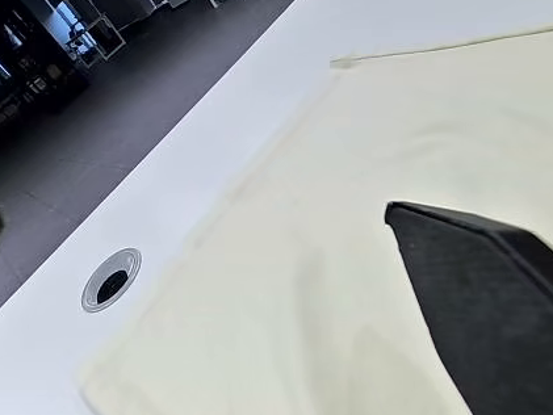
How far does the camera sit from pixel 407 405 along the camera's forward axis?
14.9 cm

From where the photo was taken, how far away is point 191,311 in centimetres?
24.9

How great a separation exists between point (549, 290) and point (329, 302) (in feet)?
0.488

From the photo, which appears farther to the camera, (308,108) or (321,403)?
(308,108)

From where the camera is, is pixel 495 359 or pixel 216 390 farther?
pixel 216 390

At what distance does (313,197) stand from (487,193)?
0.103 meters

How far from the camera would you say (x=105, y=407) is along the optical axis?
0.222 metres

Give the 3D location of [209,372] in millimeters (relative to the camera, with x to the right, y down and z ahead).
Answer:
(-35, 86, 205)

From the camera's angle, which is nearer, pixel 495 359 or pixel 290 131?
pixel 495 359

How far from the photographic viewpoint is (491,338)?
0.068 m

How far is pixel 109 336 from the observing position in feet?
0.894

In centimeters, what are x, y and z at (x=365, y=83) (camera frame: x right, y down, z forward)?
(7.5, -10.6, 35.2)

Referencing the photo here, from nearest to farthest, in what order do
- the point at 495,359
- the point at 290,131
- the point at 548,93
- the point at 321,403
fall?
the point at 495,359
the point at 321,403
the point at 548,93
the point at 290,131

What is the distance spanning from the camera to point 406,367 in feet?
0.522

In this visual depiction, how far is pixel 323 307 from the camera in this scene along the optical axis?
199 millimetres

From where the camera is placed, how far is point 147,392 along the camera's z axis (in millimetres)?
215

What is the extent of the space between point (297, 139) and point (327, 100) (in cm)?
5.3

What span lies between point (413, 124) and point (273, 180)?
10.5cm

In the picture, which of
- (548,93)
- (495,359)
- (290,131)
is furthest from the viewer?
(290,131)

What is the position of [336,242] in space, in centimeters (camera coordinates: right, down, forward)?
(3.3, 1.9, 22.9)

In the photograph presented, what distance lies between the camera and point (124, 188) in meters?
0.477

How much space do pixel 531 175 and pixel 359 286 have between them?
0.091 m

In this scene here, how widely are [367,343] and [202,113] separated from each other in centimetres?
41.5
